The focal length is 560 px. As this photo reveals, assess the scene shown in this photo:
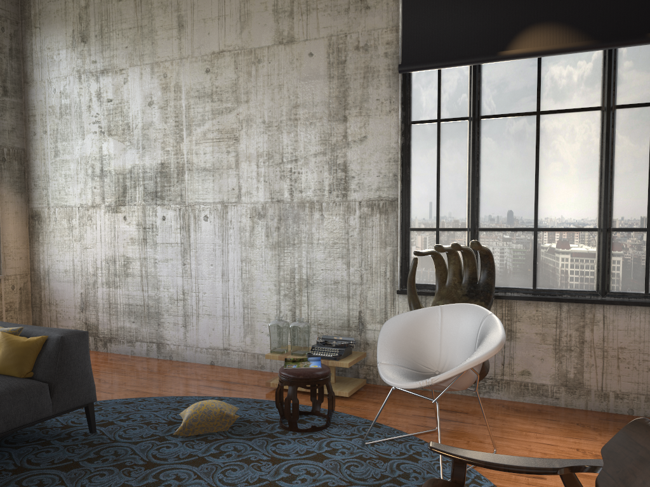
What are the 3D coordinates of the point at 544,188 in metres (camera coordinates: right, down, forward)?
(1.96, -0.65, 5.03)

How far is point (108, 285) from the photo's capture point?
23.2 feet

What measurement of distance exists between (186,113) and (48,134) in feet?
7.30

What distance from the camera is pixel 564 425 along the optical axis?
4534 millimetres

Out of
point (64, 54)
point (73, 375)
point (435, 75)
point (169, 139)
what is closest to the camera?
point (73, 375)

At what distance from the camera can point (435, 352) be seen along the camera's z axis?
166 inches

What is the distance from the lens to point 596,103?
4819 mm

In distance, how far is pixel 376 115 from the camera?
5518mm

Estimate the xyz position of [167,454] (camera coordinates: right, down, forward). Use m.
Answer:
(-1.11, 1.36, 3.96)

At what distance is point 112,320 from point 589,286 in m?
5.46

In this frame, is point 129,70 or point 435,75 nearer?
point 435,75

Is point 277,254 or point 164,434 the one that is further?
point 277,254

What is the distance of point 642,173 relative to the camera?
15.5 feet

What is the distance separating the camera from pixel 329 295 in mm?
5841

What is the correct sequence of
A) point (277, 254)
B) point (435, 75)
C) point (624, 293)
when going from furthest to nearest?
1. point (277, 254)
2. point (435, 75)
3. point (624, 293)

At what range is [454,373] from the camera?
3.53 m

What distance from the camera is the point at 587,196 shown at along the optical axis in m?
4.89

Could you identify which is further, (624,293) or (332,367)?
(332,367)

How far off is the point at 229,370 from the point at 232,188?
2.02 m

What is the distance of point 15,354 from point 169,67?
12.7 feet

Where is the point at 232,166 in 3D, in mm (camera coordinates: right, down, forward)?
(-1030, -1055, 6230)

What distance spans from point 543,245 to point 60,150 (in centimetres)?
596

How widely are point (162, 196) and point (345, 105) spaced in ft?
8.13
